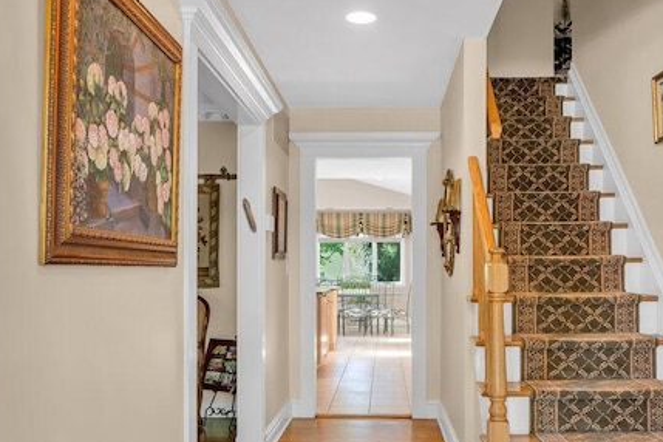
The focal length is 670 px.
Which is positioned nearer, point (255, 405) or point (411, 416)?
point (255, 405)

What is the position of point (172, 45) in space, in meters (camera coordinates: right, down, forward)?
(-0.52, -0.57, 2.29)

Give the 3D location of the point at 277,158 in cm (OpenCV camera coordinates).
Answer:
(-36, -42, 465)

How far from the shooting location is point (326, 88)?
4.58 m

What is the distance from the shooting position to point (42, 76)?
1491 mm

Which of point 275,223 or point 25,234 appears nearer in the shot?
point 25,234

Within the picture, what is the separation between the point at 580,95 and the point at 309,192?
210cm

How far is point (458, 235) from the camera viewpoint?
12.6 feet

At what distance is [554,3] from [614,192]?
7.14 feet

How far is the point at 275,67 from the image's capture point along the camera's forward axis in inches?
162

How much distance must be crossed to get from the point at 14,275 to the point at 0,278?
0.05m

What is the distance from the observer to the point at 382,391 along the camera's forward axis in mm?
6067

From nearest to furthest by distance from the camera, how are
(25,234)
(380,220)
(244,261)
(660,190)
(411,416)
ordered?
(25,234) < (660,190) < (244,261) < (411,416) < (380,220)

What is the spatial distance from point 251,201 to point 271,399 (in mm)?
1297

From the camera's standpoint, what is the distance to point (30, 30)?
4.78 ft

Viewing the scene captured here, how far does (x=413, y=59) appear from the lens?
3911 mm

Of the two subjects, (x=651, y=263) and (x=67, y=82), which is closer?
(x=67, y=82)

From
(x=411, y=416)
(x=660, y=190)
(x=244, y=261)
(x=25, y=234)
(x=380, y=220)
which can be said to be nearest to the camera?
(x=25, y=234)

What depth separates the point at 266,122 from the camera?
4.23 m

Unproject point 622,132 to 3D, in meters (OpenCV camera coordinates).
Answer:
(1.72, -0.53, 3.91)

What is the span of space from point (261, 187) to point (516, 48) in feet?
8.59

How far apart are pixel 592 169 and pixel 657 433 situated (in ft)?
6.24

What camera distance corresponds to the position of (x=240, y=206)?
398cm
